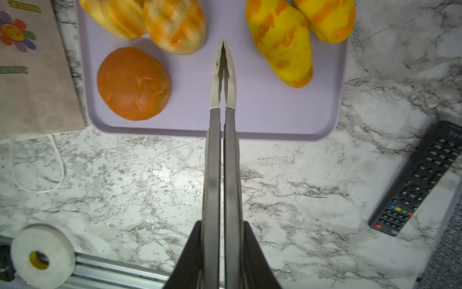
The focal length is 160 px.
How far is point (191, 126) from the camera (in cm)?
25.8
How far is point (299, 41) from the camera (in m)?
0.20
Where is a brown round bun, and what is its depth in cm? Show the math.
Pixel: (133, 79)
Edge pixels: (116, 113), (150, 56)
Size in pixels = sqrt((150 - 116)^2 + (113 - 56)^2) = 66 px
Real size: about 8.5 cm
Distance from the camera = focal length * real size / size in pixels = 160 * 8.5 / 66 = 20.6 cm
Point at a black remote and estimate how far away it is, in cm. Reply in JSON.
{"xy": [409, 188], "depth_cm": 24.0}
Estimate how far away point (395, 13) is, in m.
0.22
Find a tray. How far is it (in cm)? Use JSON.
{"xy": [279, 111], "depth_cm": 24.6}
